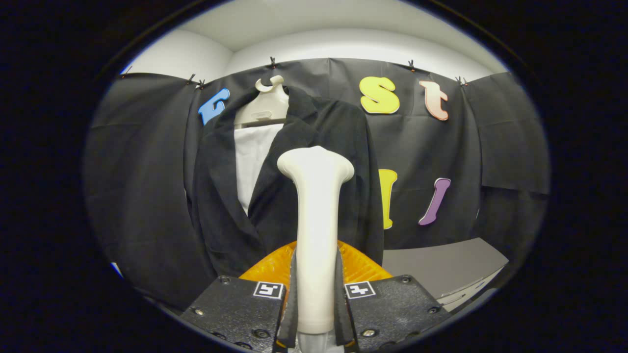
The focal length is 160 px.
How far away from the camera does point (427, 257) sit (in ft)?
1.185

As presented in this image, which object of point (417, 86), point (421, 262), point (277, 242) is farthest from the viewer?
point (417, 86)

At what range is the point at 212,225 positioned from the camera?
283mm

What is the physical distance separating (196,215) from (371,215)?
0.424 metres

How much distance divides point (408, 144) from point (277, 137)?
604 mm

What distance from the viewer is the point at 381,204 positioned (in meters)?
0.267

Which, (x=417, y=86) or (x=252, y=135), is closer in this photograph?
(x=252, y=135)

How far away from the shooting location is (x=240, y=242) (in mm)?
271

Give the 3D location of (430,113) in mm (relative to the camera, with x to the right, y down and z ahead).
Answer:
(553, -373, 567)

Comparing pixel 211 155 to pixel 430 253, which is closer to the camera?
pixel 211 155

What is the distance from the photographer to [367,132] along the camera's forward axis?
0.280 m

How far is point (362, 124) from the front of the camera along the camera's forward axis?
0.914 ft

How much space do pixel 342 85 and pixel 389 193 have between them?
2.052 feet

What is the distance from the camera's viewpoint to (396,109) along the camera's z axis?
602 millimetres

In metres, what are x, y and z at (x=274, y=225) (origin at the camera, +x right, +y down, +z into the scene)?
(-0.079, 0.096, 0.265)

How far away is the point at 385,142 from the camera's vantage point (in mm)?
627

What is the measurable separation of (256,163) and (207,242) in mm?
271

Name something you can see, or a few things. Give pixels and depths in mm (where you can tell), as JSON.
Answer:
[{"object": "pale hanger", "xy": [262, 105]}, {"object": "dark jacket", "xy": [294, 186]}, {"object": "garment steamer", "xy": [315, 225], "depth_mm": 115}]
